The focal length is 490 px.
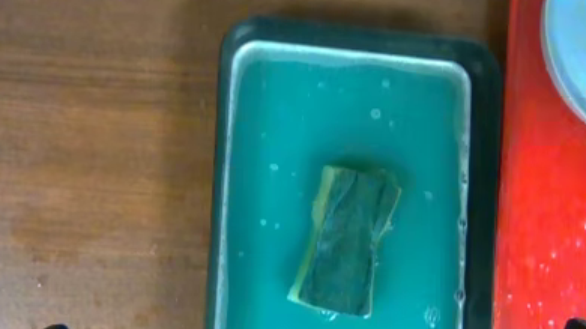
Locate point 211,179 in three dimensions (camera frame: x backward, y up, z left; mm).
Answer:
(-335, -10, 55)

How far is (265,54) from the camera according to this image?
33.9 cm

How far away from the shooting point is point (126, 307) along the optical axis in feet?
1.06

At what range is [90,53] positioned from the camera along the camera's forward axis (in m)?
0.33

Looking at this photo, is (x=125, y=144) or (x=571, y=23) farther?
(x=571, y=23)

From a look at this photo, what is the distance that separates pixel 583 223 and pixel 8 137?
0.41 meters

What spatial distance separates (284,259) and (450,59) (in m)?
0.18

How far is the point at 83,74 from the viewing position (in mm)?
332

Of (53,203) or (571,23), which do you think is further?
(571,23)

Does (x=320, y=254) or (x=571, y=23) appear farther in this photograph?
(x=571, y=23)

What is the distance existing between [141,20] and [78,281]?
0.585 feet

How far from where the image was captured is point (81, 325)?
0.32 metres

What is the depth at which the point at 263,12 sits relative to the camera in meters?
0.35

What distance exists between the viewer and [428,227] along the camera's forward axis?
1.120 feet

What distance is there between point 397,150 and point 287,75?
0.306 ft

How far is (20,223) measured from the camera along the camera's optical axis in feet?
1.05

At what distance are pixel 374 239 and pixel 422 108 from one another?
0.329 feet

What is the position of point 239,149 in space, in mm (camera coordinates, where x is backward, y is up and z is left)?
(-333, 10, 35)

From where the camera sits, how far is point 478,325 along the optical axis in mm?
330

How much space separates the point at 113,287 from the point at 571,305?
13.03 inches

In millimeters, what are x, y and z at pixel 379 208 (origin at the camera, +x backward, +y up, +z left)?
(-331, -30, -60)
